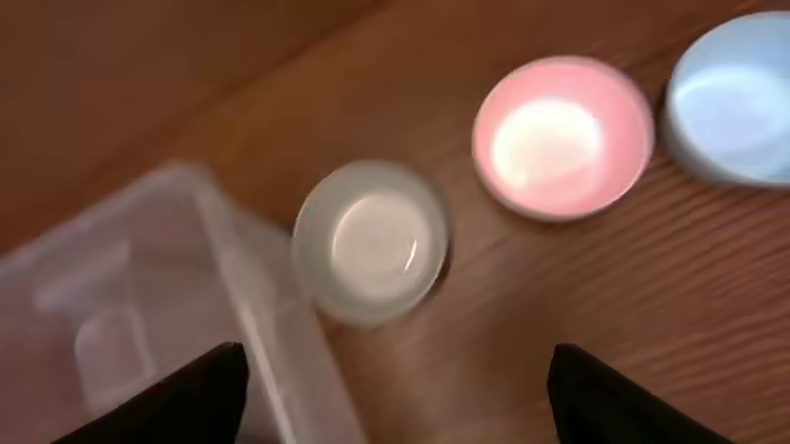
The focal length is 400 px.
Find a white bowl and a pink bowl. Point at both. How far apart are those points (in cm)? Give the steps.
White bowl: pixel (369, 241), depth ~ 34.9 cm
Pink bowl: pixel (564, 139), depth ~ 32.0 cm
Offset in the image plane ~ 17.8 cm
Depth offset = 34.9 - 32.0 = 2.9 cm
Straight-line distance = sqrt(offset in the image plane**2 + depth offset**2) = sqrt(17.8**2 + 2.9**2) = 18.0 cm
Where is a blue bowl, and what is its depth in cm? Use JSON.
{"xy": [735, 105], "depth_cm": 30.4}
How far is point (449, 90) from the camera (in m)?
0.358
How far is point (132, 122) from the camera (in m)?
0.403
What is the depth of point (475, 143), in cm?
30.2
